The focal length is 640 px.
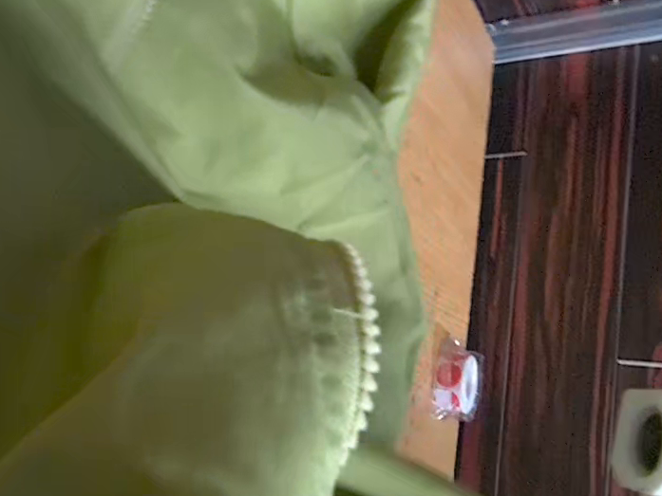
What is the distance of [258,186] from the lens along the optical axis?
11.17 inches

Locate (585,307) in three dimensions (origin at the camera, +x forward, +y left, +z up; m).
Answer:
(0.738, -0.275, -0.066)

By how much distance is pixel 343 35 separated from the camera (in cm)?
36.8

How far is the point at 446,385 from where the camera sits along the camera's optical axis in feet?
2.057

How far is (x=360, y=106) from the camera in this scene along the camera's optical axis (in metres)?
0.315

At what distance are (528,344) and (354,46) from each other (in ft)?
1.587

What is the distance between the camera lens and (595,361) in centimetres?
72.1

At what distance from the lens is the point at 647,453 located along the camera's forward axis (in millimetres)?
216

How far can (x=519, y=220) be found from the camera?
79.3cm

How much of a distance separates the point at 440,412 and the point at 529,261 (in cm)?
23.5

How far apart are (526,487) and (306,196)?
550mm

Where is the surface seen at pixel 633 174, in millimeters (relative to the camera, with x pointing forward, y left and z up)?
(752, -324, 70)

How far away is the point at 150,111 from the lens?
0.815 feet

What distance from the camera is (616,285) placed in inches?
28.76

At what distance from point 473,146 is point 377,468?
0.571 m

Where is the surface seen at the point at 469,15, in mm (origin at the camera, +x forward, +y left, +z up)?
(708, -138, 220)

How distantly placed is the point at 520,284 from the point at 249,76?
566mm
